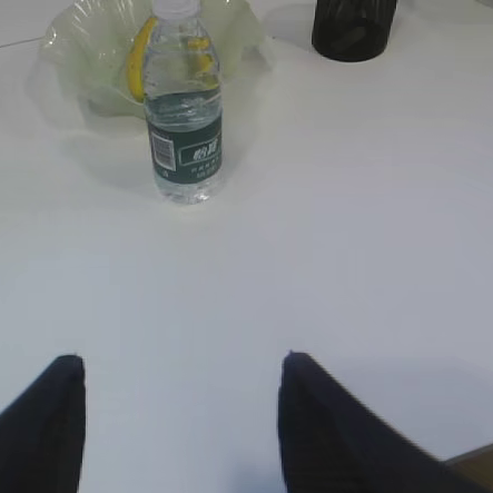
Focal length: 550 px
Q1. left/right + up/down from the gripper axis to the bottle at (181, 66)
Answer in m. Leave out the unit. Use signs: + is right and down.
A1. (0.003, -0.055)

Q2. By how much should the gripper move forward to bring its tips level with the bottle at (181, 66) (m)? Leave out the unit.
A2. 0.296

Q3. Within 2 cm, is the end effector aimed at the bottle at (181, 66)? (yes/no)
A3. No

